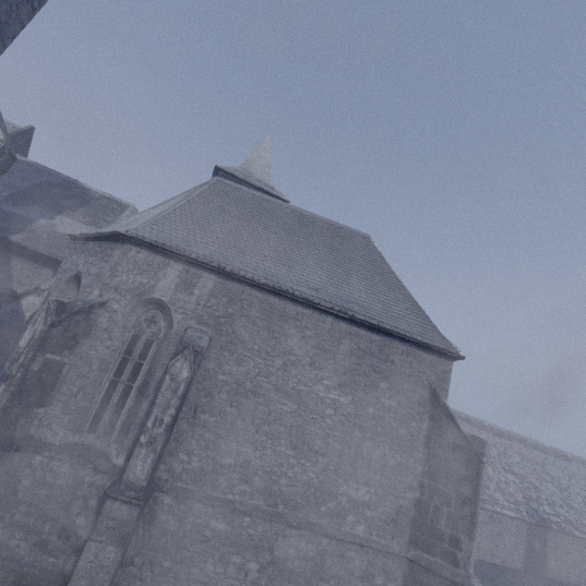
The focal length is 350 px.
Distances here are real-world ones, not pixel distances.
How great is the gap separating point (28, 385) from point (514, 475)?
1272 inches

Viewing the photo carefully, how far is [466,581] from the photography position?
7973 mm

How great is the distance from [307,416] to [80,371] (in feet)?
18.7

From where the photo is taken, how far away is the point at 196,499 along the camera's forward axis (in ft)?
26.8

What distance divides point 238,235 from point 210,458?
6537 mm

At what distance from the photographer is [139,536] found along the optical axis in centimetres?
780

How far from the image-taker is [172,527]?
313 inches

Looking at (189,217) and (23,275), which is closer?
(189,217)

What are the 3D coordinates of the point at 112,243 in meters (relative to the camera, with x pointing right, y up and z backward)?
(-4.98, 1.38, -9.61)

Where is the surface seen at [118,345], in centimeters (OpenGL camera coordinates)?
(-446, -131, -898)

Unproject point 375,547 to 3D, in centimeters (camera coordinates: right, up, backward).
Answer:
(199, -608, -863)

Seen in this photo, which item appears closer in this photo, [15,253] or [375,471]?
[375,471]

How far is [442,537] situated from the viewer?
8.59m

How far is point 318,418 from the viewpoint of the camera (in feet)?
30.3

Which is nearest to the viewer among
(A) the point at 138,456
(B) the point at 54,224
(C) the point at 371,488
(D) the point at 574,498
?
(A) the point at 138,456

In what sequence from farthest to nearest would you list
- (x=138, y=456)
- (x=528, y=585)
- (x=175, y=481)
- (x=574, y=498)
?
(x=574, y=498)
(x=528, y=585)
(x=175, y=481)
(x=138, y=456)

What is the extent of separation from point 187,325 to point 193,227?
335cm

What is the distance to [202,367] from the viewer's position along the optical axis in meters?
9.04

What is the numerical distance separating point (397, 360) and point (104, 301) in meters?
8.04

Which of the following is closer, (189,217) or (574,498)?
(189,217)

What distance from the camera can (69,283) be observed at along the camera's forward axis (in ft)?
32.8

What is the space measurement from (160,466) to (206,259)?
5.20m

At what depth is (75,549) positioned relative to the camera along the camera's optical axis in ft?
24.8
